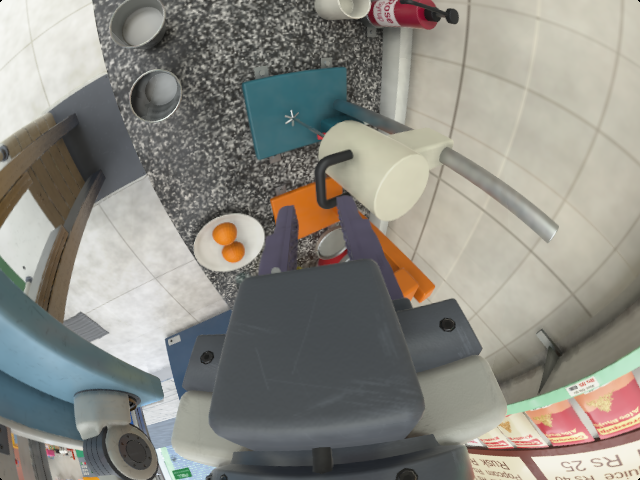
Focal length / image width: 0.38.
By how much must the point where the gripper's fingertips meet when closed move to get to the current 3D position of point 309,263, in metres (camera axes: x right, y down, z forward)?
(-0.037, 0.107, 0.716)

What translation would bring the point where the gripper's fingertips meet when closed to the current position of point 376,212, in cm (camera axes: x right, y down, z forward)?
(6.4, -1.0, 8.9)

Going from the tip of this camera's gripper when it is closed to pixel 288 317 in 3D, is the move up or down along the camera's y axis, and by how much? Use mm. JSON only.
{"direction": "down", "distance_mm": 34}

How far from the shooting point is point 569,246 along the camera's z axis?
0.292 m

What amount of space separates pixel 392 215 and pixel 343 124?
0.134 m

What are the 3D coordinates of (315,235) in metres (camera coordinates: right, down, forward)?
(-0.015, -0.015, 0.798)

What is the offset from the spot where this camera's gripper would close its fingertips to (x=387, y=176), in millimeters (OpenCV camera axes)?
(69, -43, 59)

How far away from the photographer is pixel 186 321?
1995 millimetres

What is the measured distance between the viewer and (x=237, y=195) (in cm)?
55.0

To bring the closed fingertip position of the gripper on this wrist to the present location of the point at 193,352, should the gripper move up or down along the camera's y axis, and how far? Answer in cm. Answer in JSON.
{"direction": "down", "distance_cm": 5.4}

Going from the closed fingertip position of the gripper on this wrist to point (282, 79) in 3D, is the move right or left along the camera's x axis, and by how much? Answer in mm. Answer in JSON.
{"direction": "left", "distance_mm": 73}

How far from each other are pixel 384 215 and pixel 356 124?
12.6 centimetres

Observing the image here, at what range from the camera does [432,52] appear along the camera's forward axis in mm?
389

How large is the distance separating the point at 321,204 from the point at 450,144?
0.225 meters

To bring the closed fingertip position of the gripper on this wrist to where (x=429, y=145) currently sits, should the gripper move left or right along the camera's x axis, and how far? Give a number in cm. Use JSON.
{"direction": "right", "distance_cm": 15.4}

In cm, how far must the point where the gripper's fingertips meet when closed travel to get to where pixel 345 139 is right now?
14.9

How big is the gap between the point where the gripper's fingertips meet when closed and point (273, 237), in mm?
49

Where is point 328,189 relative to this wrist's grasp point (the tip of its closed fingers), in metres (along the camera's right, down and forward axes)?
(0.026, -0.123, 0.504)

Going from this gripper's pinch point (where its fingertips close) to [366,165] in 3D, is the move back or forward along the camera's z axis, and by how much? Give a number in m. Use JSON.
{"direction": "forward", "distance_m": 0.076}

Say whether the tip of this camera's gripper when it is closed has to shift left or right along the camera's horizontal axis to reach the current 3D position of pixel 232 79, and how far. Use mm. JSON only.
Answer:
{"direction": "left", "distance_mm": 166}
